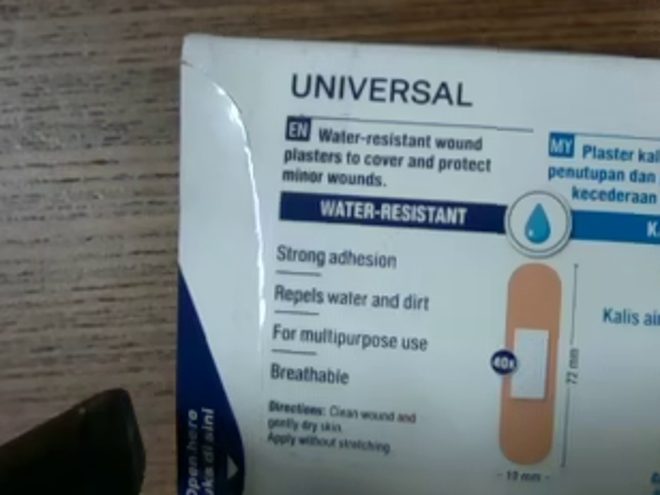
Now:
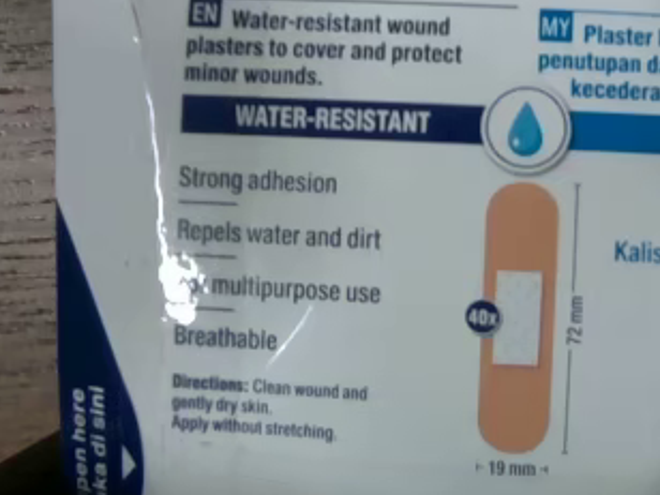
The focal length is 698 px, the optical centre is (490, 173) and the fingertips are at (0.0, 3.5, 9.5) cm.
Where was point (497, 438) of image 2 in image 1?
[513, 453]
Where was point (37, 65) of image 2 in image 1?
[129, 140]
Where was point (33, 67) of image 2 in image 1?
[125, 142]
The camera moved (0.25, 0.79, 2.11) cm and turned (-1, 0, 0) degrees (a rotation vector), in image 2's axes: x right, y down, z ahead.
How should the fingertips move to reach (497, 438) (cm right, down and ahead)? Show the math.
In image 1: (513, 453)
Lens distortion: small, but the point shifts too little to triangulate reliably
Estimated depth: about 6.4 cm
Right of the camera = (x - centre x) * depth / focal length = (497 - 490) * 6.4 / 698 = 0.1 cm
Down from the camera = (y - centre y) * depth / focal length = (438 - 173) * 6.4 / 698 = 2.4 cm
From the fingertips = (right, down, depth) - fingertips = (0.1, 2.4, 6.4) - (0.0, 3.5, 9.5) = (0.1, -1.1, -3.1) cm
Would the fingertips close on that exact spot? no
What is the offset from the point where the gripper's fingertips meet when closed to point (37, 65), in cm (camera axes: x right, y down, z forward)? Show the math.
In image 1: (129, 140)
Lens distortion: small
With the camera's turn undone = (129, 140) rotated by (1, 0, 0) degrees = (129, 128)
Parallax in x = 129 - 37 = 92 px
Pixels from centre = 129 - 490 = -361 px
Depth = (focal length * move right - pixels from centre * move ahead) / parallax = (698 * 0.25 - (-361) * 2.11) / 92 = (174.5 - (-761.71)) / 92 = 936.21 / 92 = 10.2 cm
Right of the camera = (x - centre x) * depth / focal length = (37 - 490) * 10.2 / 698 = -6.6 cm
Down from the camera = (y - centre y) * depth / focal length = (65 - 173) * 10.2 / 698 = -1.6 cm
From the fingertips = (right, down, depth) - fingertips = (-6.6, -1.6, 10.2) - (0.0, 3.5, 9.5) = (-6.6, -5.1, 0.7) cm
Would the fingertips close on that exact spot? no
